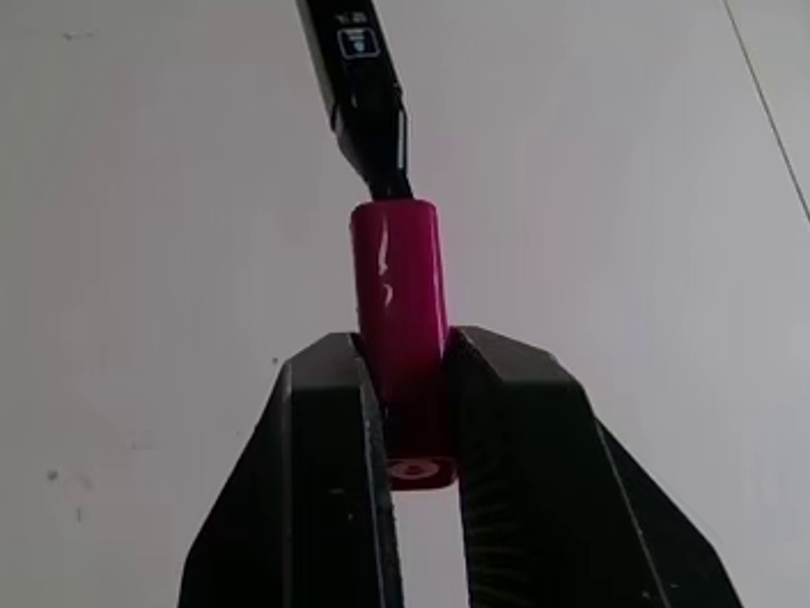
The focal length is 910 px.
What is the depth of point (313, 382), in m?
0.081
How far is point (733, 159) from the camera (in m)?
0.304
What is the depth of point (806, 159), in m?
0.315
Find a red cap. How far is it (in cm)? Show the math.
Position in the image: (398, 308)
Opposite edges: (393, 201), (416, 486)
Span in the image = sqrt((416 - 393)^2 + (486 - 201)^2) = 286 px
Actual span ≈ 3.2 cm
Depth = focal length * actual span / span in the image = 910 * 3.2 / 286 = 10.2 cm
